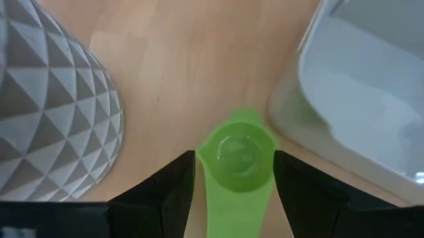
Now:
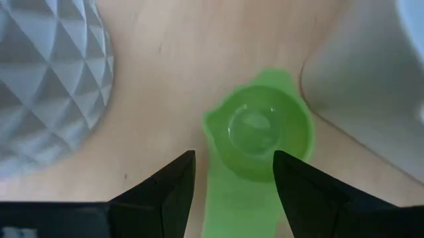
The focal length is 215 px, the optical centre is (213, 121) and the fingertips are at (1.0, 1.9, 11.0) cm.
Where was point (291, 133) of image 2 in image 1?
[264, 154]
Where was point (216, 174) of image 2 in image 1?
[213, 192]
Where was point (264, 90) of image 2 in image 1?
[240, 124]
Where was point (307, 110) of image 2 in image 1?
[274, 135]
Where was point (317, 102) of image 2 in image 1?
[280, 128]
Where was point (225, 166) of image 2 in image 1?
[219, 185]
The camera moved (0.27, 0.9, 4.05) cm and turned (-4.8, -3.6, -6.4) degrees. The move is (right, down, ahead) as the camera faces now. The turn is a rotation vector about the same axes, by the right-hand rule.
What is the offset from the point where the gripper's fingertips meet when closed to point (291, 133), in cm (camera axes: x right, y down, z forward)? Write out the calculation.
Same point in image 1: (264, 154)
Lens distortion: small
With the camera's turn undone = (264, 154) rotated by (4.8, 3.6, 6.4) degrees = (275, 142)
Parallax in x = 275 − 291 = -16 px
Pixels from centre = 275 − 213 = 62 px
Depth = (focal length × move right − pixels from centre × move ahead) / parallax = (215 × 0.27 − 62 × 4.05) / (-16) = (58.05 − 251.1) / (-16) = -193.05 / (-16) = 12.1 cm
Right of the camera = (x − centre x) × depth / focal length = (291 − 213) × 12.1 / 215 = 4.4 cm
Down from the camera = (y − centre y) × depth / focal length = (133 − 121) × 12.1 / 215 = 0.7 cm
Offset = (right, down, depth) − fingertips = (4.4, 0.7, 12.1) − (1.0, 1.9, 11.0) = (3.4, -1.2, 1.1) cm
Would closing now pinch that exact spot? no
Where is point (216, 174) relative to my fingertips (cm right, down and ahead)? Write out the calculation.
Same point in image 1: (213, 192)
Lens distortion: small
With the camera's turn undone = (213, 192) rotated by (4.8, 3.6, 6.4) degrees = (220, 173)
Parallax in x = 220 − 216 = 4 px, too small to triangulate
Depth by eye ≈ 12.7 cm
Right of the camera = (x − centre x) × depth / focal length = (216 − 213) × 12.7 / 215 = 0.2 cm
Down from the camera = (y − centre y) × depth / focal length = (174 − 121) × 12.7 / 215 = 3.1 cm
Offset = (right, down, depth) − fingertips = (0.2, 3.1, 12.7) − (1.0, 1.9, 11.0) = (-0.8, 1.2, 1.7) cm
Would closing now pinch that exact spot? maybe
